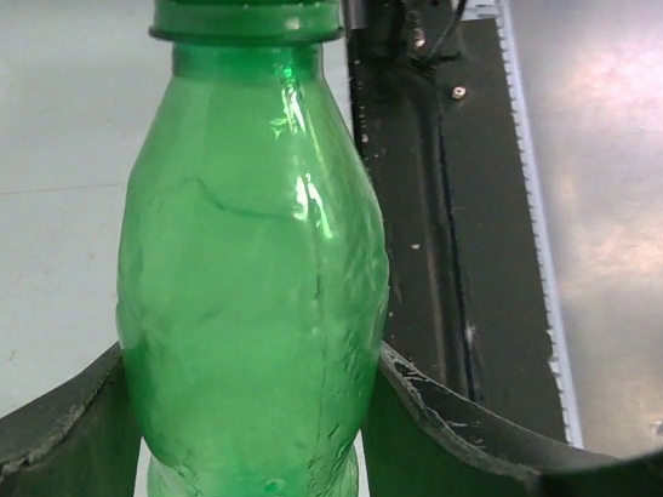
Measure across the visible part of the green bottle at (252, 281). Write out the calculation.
True span ≈ 5.3 cm
Edge pixels: (119, 281), (387, 281)
Span in pixels = 387 - 119 = 268 px
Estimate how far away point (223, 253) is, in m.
0.090
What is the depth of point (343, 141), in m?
0.096
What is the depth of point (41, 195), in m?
0.381
